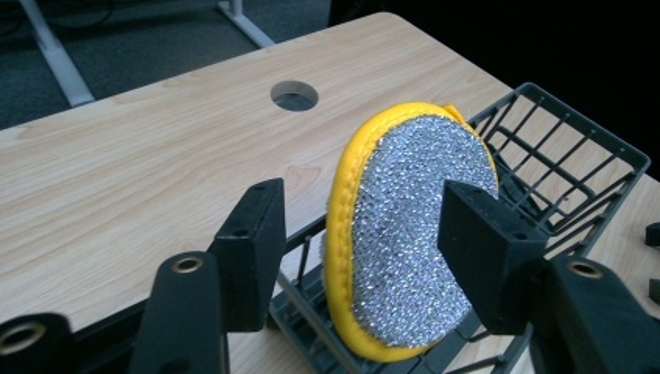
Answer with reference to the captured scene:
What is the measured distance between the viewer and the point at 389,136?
131mm

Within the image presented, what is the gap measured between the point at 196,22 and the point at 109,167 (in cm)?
152.5

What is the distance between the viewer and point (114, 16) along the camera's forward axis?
1456 millimetres

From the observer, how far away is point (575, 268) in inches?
2.55

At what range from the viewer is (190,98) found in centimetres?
32.1

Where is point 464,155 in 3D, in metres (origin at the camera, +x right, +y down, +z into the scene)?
(0.059, -0.014, 0.149)

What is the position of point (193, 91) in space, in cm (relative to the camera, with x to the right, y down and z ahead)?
(-13.3, -9.4, 32.9)

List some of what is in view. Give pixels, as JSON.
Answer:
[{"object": "wire basket", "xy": [576, 156]}]

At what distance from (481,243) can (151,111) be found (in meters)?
0.31

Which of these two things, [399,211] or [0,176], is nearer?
[399,211]

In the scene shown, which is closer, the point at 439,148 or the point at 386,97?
the point at 439,148

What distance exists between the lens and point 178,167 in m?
0.27

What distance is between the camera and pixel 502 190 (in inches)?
10.67

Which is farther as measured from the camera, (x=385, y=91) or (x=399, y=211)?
(x=385, y=91)

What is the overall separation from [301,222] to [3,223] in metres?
0.20

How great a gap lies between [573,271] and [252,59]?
0.37 m

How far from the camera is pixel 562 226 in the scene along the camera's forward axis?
0.27 m

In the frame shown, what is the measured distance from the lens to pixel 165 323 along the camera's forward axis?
54 millimetres
